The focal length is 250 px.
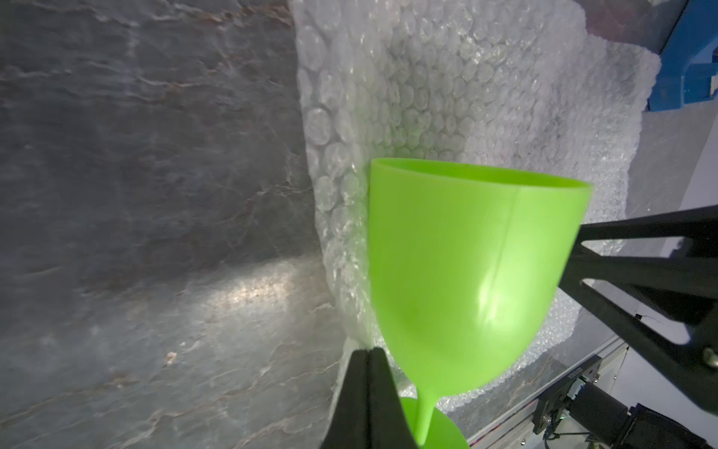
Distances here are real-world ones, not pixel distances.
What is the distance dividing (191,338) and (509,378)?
33.0cm

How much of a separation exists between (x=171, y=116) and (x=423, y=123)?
0.345ft

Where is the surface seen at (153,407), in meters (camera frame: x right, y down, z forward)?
(-0.093, 0.078, 0.112)

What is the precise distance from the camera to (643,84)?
0.224 m

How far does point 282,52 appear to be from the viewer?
0.100m

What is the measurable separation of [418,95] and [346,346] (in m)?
0.140

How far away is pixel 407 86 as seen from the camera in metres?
0.117

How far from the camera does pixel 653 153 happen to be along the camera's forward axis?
32.3cm

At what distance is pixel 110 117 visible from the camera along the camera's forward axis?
0.082 meters

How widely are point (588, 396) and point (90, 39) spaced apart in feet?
1.977

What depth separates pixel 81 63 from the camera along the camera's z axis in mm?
76

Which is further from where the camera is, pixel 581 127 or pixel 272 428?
pixel 581 127

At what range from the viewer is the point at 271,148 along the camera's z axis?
108 mm

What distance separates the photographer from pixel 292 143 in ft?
0.365

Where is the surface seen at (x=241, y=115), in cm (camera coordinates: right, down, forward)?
(-4.8, -3.9, 9.9)

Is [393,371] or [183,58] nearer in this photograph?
[183,58]
